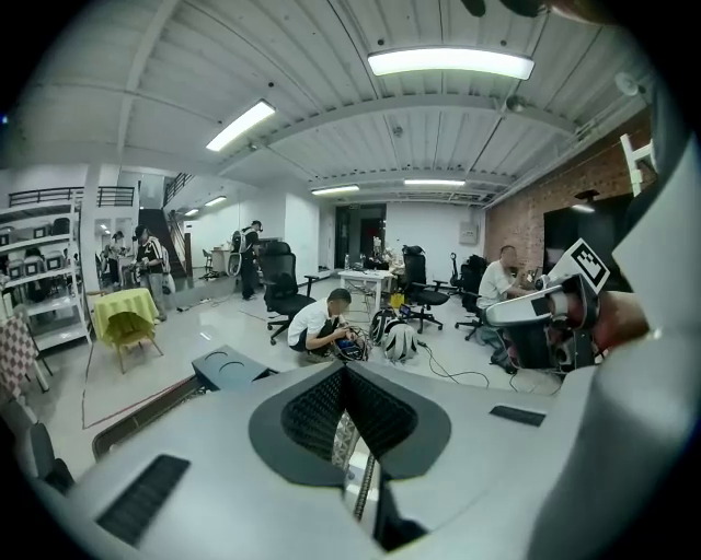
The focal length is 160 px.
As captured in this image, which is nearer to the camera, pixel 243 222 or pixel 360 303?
pixel 360 303

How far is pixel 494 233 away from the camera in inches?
129.70

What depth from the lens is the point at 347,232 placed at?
5.121 meters

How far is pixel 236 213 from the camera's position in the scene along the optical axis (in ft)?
13.306

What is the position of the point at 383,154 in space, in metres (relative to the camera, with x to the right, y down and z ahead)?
(0.677, -2.332, 2.567)

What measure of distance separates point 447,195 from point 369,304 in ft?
12.099

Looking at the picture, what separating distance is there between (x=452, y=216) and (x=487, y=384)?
4521mm

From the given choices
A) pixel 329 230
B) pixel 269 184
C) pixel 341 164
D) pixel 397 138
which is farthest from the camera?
pixel 329 230

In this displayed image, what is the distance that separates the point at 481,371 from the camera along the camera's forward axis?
4.218 feet

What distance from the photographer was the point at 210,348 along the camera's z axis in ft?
4.890

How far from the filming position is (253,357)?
4.872ft

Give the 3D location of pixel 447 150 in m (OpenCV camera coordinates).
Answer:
(1.690, -2.210, 2.094)

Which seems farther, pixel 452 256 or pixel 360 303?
pixel 452 256

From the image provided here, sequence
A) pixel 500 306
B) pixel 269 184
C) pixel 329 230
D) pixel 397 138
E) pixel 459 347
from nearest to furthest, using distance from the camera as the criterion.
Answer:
pixel 500 306 → pixel 459 347 → pixel 397 138 → pixel 269 184 → pixel 329 230

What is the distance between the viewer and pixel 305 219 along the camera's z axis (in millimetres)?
4195

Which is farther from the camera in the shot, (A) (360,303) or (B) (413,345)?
(A) (360,303)

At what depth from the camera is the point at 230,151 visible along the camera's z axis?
2128 mm

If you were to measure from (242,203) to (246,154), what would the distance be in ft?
7.101

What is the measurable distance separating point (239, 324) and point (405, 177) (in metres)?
4.125

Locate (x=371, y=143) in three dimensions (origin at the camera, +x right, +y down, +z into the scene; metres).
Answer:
(0.410, -2.283, 2.258)

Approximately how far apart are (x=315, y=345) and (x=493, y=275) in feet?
6.855

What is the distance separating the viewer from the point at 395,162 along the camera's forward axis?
2801mm

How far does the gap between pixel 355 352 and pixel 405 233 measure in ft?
13.485
